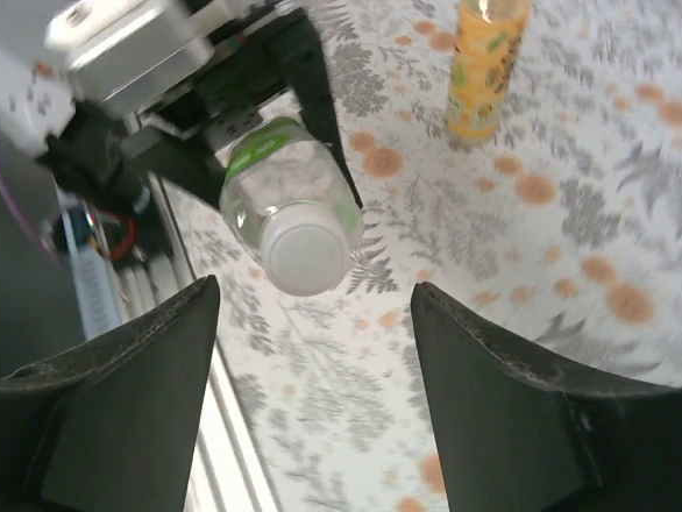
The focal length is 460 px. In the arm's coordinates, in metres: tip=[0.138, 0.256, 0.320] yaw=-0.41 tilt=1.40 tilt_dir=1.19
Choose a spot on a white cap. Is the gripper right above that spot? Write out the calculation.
White cap: at (307, 258)
Where the gripper would land: (371, 422)
Gap right in the image ~ -0.004 m
Gap up in the image ~ 0.016 m
Image right, in the arm's axes = (cos(yaw), sin(yaw)) = (cos(-0.41), sin(-0.41)) = (0.917, -0.399)
Image up, in the arm's axes = (-sin(yaw), cos(yaw)) = (0.399, 0.917)
Move = gap right * image right + gap up * image up = -0.004 * (0.917, -0.399) + 0.016 * (0.399, 0.917) = (0.003, 0.016) m
Target = tip + move = (0.138, 0.256) + (0.003, 0.016) = (0.141, 0.272) m
Length of the move = sqrt(0.003**2 + 0.016**2) = 0.016 m
Lined up (within 0.02 m)? 0.016 < 0.02, so yes
